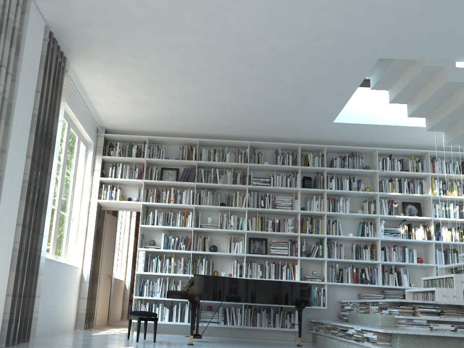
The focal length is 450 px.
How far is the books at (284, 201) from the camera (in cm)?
746.4
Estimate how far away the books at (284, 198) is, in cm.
746.6
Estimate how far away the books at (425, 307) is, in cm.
508.0
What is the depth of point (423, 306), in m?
5.095
